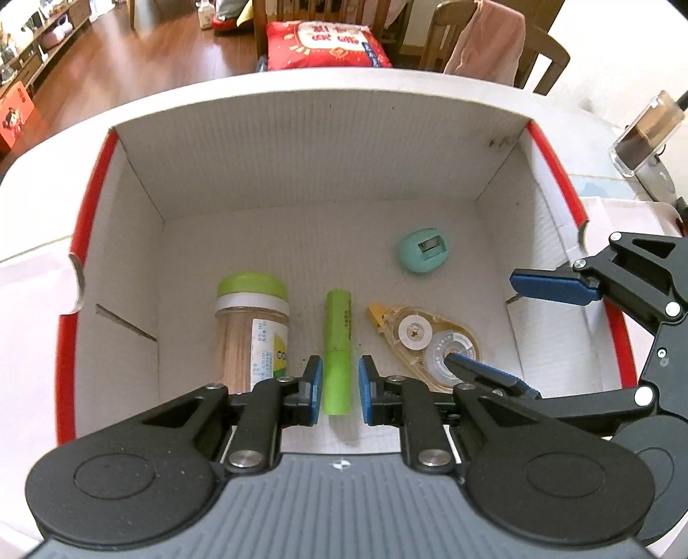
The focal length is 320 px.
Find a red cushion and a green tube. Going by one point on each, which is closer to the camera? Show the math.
Red cushion: pixel (326, 44), depth: about 66.8 cm
Green tube: pixel (339, 352), depth: about 19.9 cm
Compare the depths: 19.9 < 66.8
Answer: green tube
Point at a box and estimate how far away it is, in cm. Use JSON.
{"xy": [300, 128], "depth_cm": 17.7}
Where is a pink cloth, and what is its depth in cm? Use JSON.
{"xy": [490, 43], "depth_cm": 58.6}
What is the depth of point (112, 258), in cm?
14.2
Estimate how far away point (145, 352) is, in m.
0.17
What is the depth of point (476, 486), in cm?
4.8
